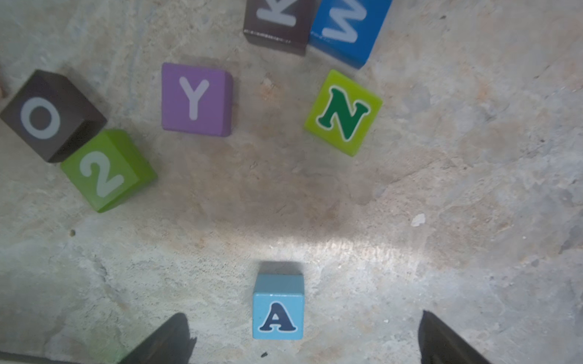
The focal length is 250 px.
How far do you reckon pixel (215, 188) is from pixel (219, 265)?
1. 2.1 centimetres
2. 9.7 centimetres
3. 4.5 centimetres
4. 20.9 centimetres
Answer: 3
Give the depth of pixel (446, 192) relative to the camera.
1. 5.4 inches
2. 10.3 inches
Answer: 1
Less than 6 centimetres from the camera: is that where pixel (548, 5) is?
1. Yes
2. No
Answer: 2
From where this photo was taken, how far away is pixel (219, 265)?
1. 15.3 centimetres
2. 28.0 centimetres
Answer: 1
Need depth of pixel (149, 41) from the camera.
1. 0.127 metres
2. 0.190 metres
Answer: 1
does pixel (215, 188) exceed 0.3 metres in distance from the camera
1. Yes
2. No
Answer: 2
